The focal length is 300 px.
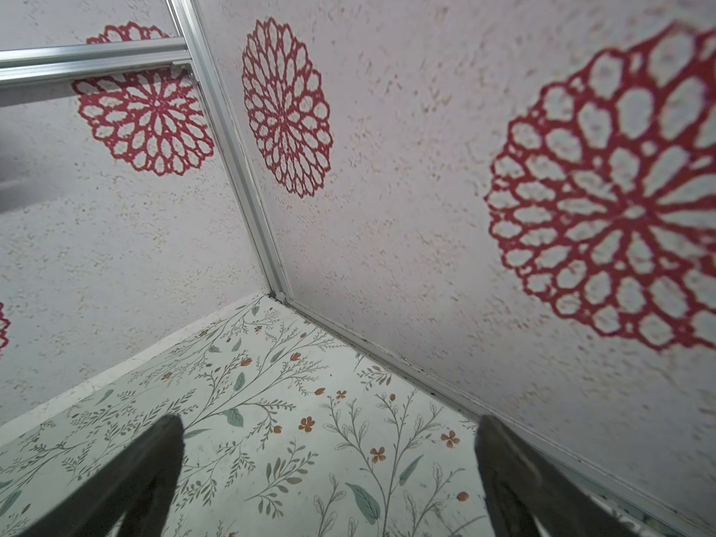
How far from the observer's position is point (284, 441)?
0.292 metres

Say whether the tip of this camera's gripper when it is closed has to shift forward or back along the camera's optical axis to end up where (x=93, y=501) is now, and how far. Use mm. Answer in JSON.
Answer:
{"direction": "back", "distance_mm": 37}

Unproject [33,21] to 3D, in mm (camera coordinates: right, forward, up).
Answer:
(-424, 345, 302)

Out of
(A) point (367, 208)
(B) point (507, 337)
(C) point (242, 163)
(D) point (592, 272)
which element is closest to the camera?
(D) point (592, 272)

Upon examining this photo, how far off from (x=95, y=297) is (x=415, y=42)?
1.799 ft

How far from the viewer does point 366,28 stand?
10.06 inches

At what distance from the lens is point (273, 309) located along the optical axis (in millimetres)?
520

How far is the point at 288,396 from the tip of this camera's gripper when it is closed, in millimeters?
270

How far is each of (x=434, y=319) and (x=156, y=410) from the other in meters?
0.361

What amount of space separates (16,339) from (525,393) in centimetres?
65.5

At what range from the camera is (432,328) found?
358 millimetres

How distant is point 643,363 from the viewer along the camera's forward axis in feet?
0.714

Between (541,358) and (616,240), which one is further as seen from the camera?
(541,358)

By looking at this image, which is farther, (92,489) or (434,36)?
(434,36)

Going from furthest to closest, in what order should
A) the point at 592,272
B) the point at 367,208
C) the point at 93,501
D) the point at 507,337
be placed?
the point at 367,208 → the point at 507,337 → the point at 592,272 → the point at 93,501

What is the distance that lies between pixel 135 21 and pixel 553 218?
598 mm

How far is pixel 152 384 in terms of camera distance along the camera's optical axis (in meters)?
0.410

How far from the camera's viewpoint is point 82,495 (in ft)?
0.192

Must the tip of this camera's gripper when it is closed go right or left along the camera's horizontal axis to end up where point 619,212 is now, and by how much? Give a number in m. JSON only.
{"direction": "right", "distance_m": 0.163}

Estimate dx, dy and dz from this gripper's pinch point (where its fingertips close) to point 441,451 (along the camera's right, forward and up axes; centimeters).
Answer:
(7.7, 16.2, -9.2)

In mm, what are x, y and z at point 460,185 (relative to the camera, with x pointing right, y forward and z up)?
(84, 257, 65)

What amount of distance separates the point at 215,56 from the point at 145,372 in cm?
47.8

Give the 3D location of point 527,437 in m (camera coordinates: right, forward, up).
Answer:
(0.164, 0.315, -0.155)

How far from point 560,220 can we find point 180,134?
54.4 cm

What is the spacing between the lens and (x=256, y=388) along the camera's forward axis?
361 mm

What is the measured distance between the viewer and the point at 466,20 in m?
0.203

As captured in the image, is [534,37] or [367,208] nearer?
[534,37]
